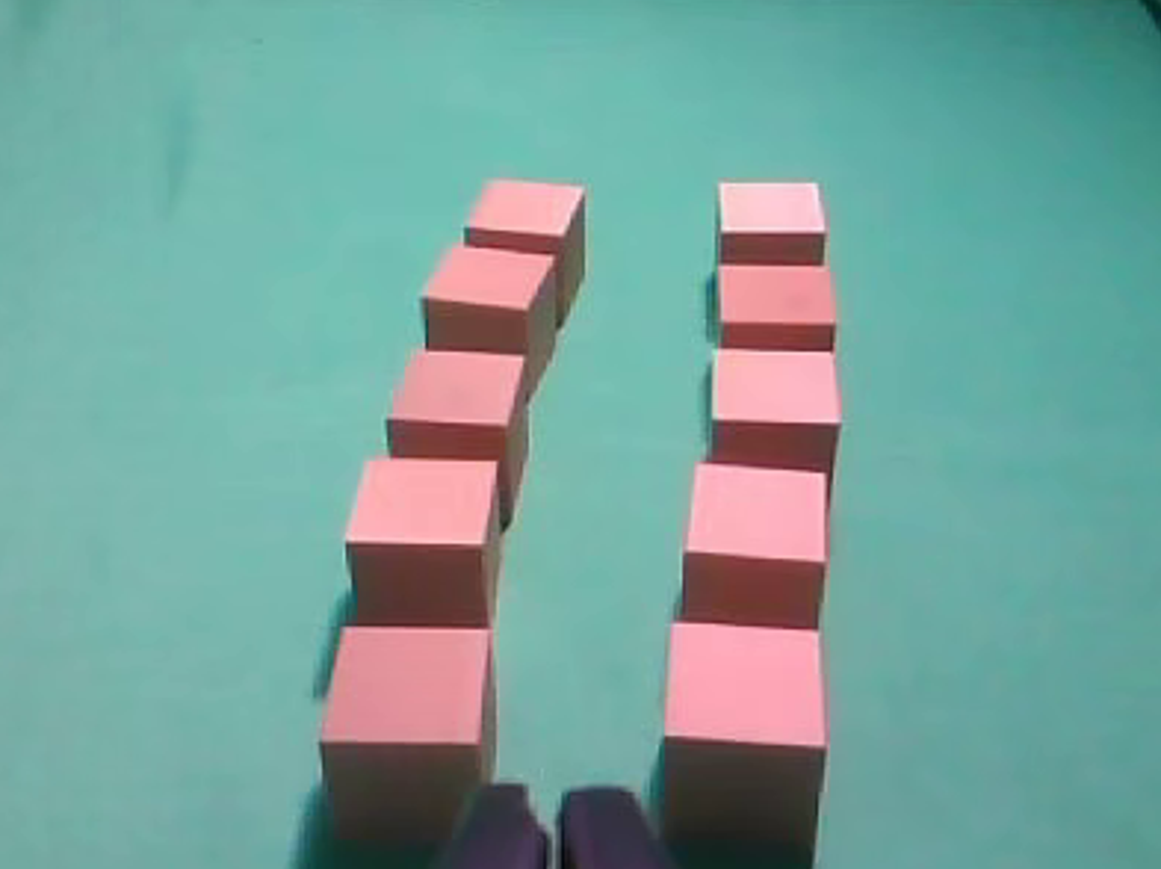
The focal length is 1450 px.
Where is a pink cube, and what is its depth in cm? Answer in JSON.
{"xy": [745, 716], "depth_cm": 26.1}
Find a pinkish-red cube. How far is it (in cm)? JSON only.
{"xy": [459, 406], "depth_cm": 34.2}
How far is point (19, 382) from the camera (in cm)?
39.9
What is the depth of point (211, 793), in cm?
28.6
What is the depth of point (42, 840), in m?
0.278
